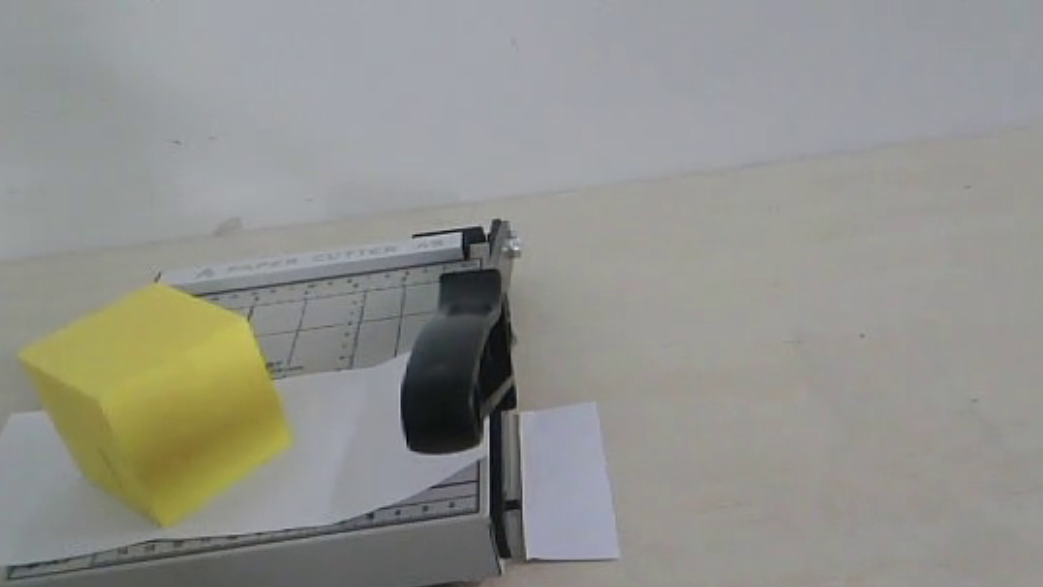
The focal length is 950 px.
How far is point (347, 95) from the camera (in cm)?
60.7
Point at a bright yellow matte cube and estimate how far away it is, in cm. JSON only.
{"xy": [157, 392], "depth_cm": 33.9}
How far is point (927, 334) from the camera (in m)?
0.470
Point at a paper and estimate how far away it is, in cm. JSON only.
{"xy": [351, 463], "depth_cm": 37.7}
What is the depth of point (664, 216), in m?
0.607
